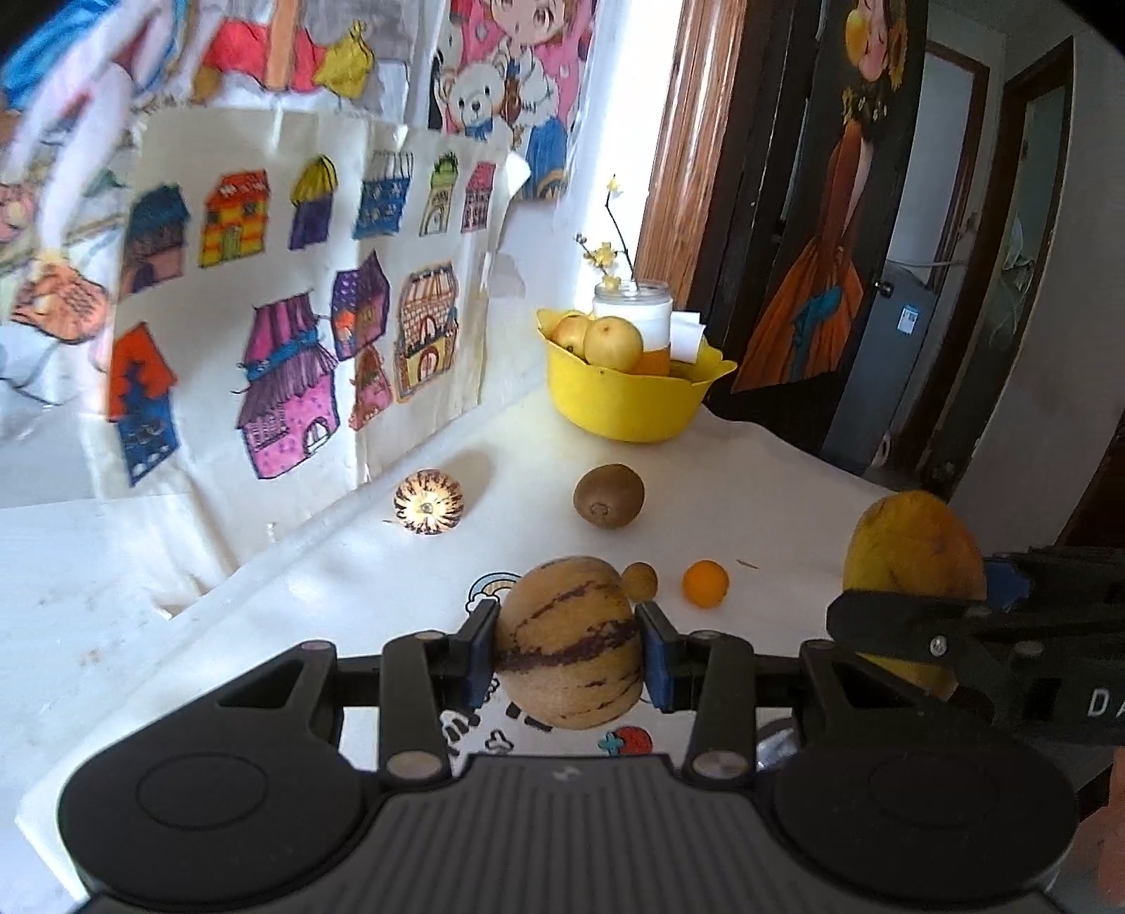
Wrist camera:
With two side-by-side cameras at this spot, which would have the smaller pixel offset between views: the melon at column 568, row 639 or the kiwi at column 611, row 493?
the kiwi
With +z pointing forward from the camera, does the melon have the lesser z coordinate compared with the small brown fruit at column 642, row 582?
yes
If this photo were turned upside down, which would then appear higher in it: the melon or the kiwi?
the melon
